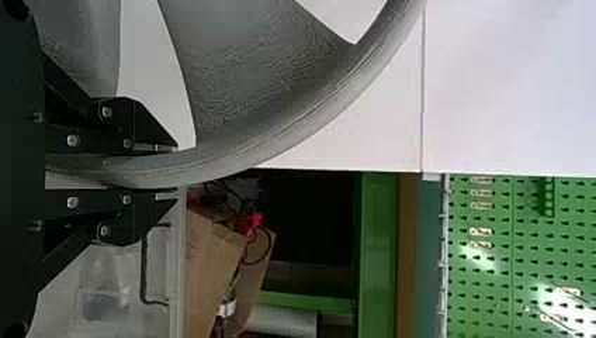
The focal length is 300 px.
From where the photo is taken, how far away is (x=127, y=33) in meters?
0.463

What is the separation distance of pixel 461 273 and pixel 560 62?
1016mm

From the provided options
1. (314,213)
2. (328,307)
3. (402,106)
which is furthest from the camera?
(314,213)

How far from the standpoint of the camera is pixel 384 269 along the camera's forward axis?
0.496 metres

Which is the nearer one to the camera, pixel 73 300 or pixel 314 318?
pixel 73 300

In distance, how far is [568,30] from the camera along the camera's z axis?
0.356 m

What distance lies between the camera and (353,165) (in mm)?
390

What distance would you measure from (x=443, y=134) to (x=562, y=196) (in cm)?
110.1

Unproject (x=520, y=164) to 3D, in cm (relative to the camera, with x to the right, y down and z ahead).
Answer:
(26.3, -0.9, 35.7)

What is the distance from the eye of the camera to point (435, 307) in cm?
37.1

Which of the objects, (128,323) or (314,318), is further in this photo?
(314,318)

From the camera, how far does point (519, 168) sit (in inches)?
14.04

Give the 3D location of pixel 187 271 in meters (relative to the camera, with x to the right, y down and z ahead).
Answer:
(-0.275, 0.244, 0.744)

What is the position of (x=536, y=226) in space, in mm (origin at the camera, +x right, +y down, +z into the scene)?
(891, 204, 1129)

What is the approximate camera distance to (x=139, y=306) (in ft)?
2.403

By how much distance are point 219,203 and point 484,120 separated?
73.5 centimetres

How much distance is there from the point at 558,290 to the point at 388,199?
3.546ft

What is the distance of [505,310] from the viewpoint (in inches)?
44.51

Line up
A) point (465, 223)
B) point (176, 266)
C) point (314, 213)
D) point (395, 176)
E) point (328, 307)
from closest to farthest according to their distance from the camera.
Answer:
point (395, 176) → point (176, 266) → point (328, 307) → point (465, 223) → point (314, 213)

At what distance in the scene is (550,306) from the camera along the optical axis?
1107mm

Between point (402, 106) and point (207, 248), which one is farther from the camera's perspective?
point (207, 248)

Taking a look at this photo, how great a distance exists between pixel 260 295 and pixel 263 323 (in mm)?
97

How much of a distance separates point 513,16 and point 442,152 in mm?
188
